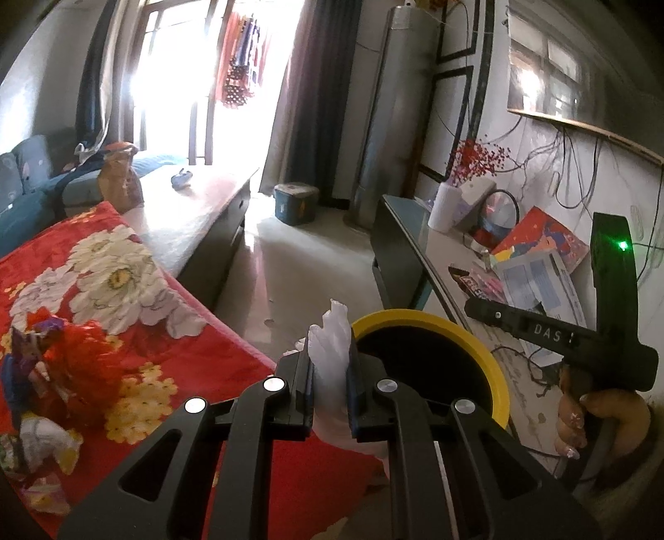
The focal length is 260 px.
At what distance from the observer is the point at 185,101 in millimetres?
1720

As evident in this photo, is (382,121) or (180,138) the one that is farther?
(180,138)

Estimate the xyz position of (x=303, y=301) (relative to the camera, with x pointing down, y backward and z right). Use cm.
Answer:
(13.4, -116.5, -12.3)

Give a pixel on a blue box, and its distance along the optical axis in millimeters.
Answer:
(296, 204), 1718 millimeters

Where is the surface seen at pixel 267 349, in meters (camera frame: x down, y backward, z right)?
(0.289, -0.914, -0.239)

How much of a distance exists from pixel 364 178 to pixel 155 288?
1.694m

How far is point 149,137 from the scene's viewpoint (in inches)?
71.92

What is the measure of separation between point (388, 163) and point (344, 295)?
100.5 cm

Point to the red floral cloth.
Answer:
(137,332)

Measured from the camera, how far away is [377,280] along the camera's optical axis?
132.7 centimetres

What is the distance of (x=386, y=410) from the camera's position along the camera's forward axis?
6.7cm

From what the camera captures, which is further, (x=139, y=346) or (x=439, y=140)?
(x=439, y=140)

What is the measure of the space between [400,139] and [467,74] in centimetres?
67.7

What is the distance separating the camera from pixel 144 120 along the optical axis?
1.693 meters

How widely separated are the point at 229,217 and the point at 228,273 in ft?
1.039

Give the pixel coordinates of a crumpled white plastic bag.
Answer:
[332,345]

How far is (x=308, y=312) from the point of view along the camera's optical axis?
111.2 cm

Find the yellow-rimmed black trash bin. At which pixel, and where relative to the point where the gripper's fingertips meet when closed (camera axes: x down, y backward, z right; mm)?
[490,366], offset (110, -189, 247)

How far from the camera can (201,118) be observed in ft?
5.957

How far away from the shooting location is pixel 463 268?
2.420 ft

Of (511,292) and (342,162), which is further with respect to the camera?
(342,162)
